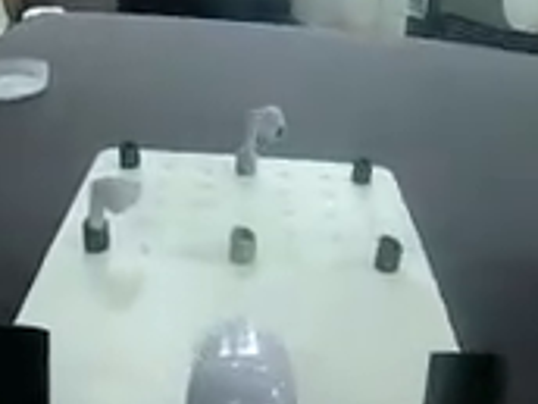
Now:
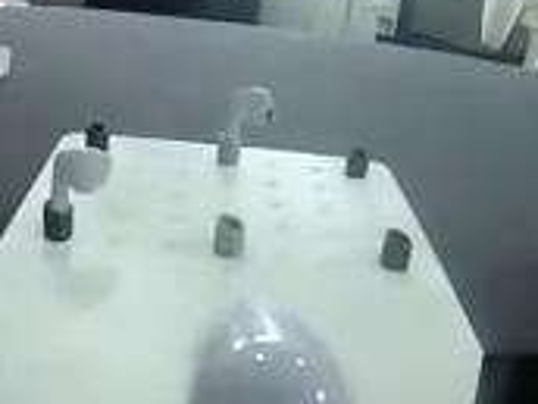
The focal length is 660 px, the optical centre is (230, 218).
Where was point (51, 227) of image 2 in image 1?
[90, 240]
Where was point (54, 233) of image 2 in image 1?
[93, 245]
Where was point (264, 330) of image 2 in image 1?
[247, 343]
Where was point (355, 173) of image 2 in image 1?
[360, 180]
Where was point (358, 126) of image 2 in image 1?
[369, 133]
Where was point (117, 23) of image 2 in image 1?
[148, 28]
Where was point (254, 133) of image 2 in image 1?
[269, 146]
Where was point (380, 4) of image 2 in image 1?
out of view
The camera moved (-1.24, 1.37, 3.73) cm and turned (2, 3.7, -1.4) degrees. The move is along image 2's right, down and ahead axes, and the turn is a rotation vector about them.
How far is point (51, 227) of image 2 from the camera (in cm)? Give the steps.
Match in image 1: (90, 240)
Lens distortion: small
With the camera's turn undone = (90, 240) rotated by (-2, -3.7, 1.4) degrees = (44, 260)
Shift in y = 260 − 227 = 33 px
Pixels from centre = 260 − 218 = 42 px
Depth = (focal length × move down − pixels from centre × move ahead) / shift = (660 × 1.37 − 42 × 3.73) / 33 = (904.2 − 156.66) / 33 = 747.54 / 33 = 22.7 cm
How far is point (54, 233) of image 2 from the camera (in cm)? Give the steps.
Match in image 1: (93, 245)
Lens distortion: small
With the camera's turn undone = (93, 245) rotated by (-2, -3.7, 1.4) degrees = (47, 265)
Shift in y = 265 − 233 = 32 px
Pixels from centre = 265 − 218 = 47 px
Depth = (focal length × move down − pixels from centre × move ahead) / shift = (660 × 1.37 − 47 × 3.73) / 32 = (904.2 − 175.31) / 32 = 728.89 / 32 = 22.8 cm
